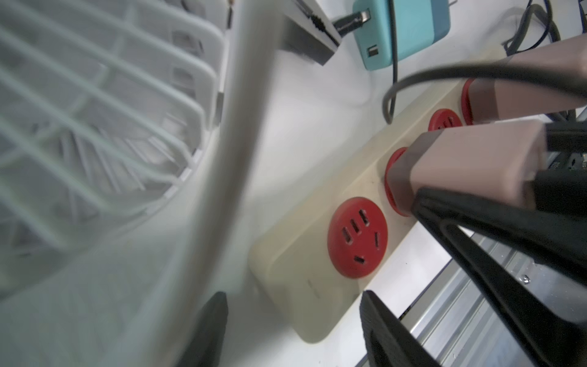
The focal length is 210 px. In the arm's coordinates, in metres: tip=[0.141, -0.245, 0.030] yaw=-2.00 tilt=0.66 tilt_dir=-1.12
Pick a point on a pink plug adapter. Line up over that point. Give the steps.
Pink plug adapter: at (460, 165)
Going straight down, the gripper lands at: (293, 298)
Gap right in the image ≈ 0.052 m
Gap up in the image ≈ 0.055 m
Image right, in the arm's axes = (cos(yaw), sin(yaw)) = (cos(-2.00), sin(-2.00)) = (-0.416, -0.909)
Image up, in the arm's axes = (-sin(yaw), cos(yaw)) = (0.909, -0.416)
Move = gap right * image right + gap up * image up = 0.052 * (-0.416, -0.909) + 0.055 * (0.909, -0.416) = (0.028, -0.070) m
Goal = tip + move = (0.141, -0.245) + (0.028, -0.070) = (0.169, -0.315) m
Length of the move = sqrt(0.028^2 + (-0.070)^2) = 0.075 m
Already lined up (within 0.02 m)? 0.075 >= 0.02, so no
